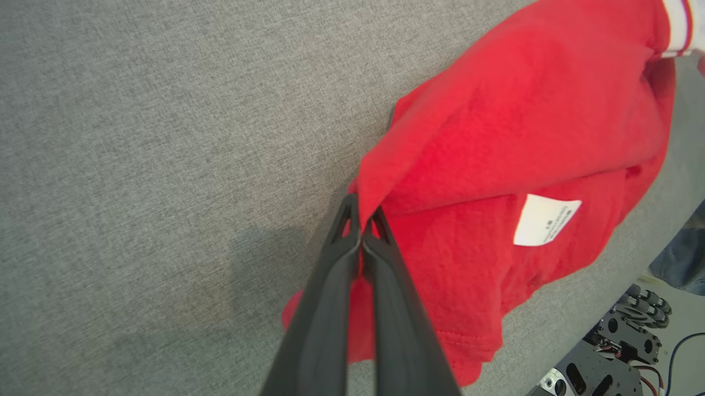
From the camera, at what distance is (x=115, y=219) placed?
11.7 centimetres

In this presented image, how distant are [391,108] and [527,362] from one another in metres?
0.19

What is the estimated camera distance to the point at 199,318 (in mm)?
121

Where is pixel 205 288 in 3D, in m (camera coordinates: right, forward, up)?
(-0.068, 0.123, -0.046)

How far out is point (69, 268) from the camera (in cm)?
11.1

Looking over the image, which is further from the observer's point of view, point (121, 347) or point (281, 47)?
point (281, 47)

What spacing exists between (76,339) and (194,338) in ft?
0.16

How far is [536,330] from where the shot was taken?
0.18m

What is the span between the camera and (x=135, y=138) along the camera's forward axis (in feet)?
0.40

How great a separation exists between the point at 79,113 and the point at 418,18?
0.19m

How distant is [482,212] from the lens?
0.348 ft

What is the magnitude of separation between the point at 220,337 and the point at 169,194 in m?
0.07

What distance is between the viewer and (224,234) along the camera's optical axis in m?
0.13

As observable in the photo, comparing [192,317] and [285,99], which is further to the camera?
[285,99]

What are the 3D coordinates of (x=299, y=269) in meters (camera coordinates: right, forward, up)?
(-0.026, 0.134, -0.040)

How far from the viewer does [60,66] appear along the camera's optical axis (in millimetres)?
119

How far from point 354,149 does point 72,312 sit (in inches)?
5.91

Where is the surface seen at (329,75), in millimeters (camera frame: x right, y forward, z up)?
(-12, 149, 64)

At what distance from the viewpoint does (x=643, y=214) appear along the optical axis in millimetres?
215

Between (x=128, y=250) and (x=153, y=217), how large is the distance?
1.8 cm

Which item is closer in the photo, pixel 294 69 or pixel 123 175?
pixel 123 175
